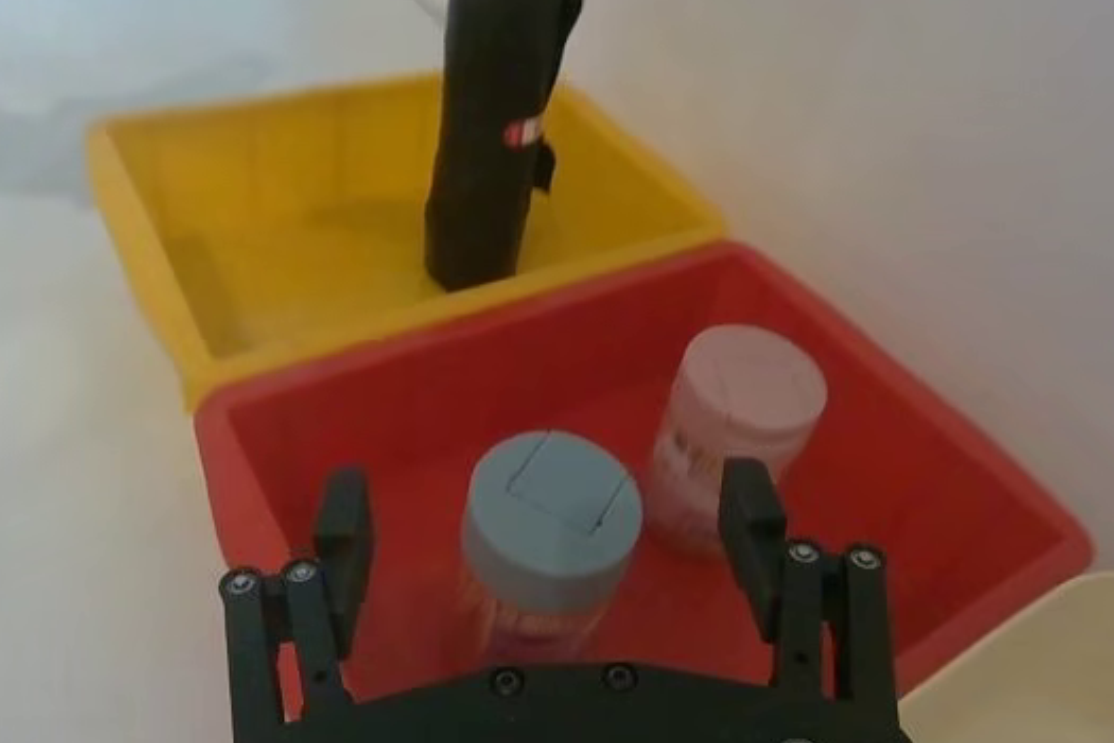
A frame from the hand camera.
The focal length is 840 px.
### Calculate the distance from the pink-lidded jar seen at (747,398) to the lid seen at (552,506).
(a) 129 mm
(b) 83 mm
b

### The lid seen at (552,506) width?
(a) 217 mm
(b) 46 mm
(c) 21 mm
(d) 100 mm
b

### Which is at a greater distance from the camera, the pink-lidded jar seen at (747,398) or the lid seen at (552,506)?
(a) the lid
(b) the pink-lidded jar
b

